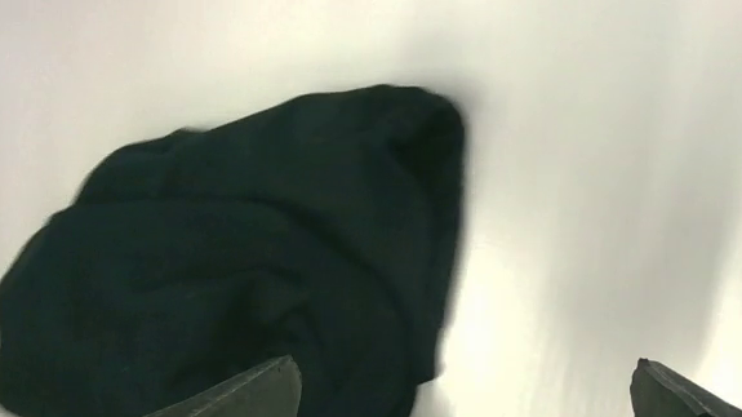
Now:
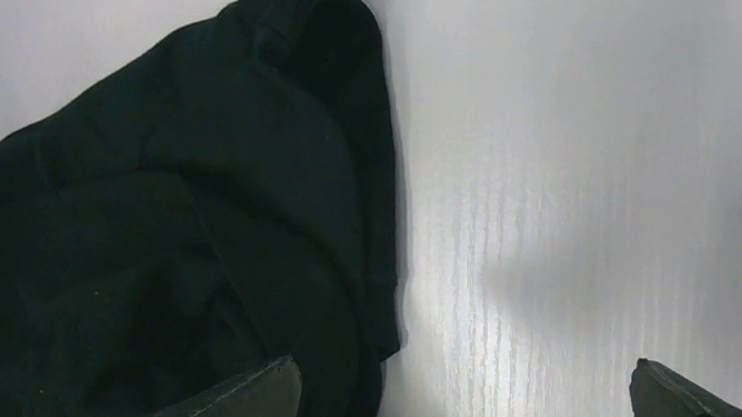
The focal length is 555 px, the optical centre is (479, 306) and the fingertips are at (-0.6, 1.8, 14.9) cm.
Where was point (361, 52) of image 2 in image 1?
[450, 147]
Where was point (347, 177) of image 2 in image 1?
[421, 239]
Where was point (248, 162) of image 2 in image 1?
[342, 211]
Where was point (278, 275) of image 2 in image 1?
[351, 306]
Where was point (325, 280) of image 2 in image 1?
[389, 316]
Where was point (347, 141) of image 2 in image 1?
[427, 211]
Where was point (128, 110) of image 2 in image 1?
[246, 150]
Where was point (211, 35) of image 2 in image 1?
[334, 108]
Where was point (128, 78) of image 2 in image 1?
[252, 125]
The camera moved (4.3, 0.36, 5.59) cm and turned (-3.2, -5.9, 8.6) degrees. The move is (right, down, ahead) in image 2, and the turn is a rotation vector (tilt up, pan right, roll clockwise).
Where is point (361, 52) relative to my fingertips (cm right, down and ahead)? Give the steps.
Match in image 1: (450, 147)
Lens distortion: small
Without the rotation = (450, 147) rotated by (3.2, 5.9, -8.6) degrees = (481, 115)
Parallax in x = 481 − 361 = 120 px
Pixels from centre = 481 − 479 = 2 px
Depth = (focal length × move right − pixels from centre × move ahead) / parallax = (555 × 4.3 − 2 × 5.59) / 120 = (2386.5 − 11.18) / 120 = 2375.32 / 120 = 19.8 cm
Right of the camera = (x − centre x) × depth / focal length = (361 − 479) × 19.8 / 555 = -4.2 cm
Down from the camera = (y − centre y) × depth / focal length = (52 − 306) × 19.8 / 555 = -9.1 cm
Offset = (right, down, depth) − fingertips = (-4.2, -9.1, 19.8) − (-0.6, 1.8, 14.9) = (-3.6, -10.9, 4.9) cm
Is that point where the fingertips would close? no
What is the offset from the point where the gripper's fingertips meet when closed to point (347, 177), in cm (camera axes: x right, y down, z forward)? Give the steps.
Match in image 1: (421, 239)
Lens distortion: small
Without the rotation = (421, 239) rotated by (3.2, 5.9, -8.6) degrees = (466, 213)
Parallax in x = 466 − 347 = 119 px
Pixels from centre = 466 − 479 = -13 px
Depth = (focal length × move right − pixels from centre × move ahead) / parallax = (555 × 4.3 − (-13) × 5.59) / 119 = (2386.5 − (-72.67)) / 119 = 2459.17 / 119 = 20.7 cm
Right of the camera = (x − centre x) × depth / focal length = (347 − 479) × 20.7 / 555 = -4.9 cm
Down from the camera = (y − centre y) × depth / focal length = (177 − 306) × 20.7 / 555 = -4.8 cm
Offset = (right, down, depth) − fingertips = (-4.9, -4.8, 20.7) − (-0.6, 1.8, 14.9) = (-4.3, -6.6, 5.8) cm
Is that point where the fingertips would close? no
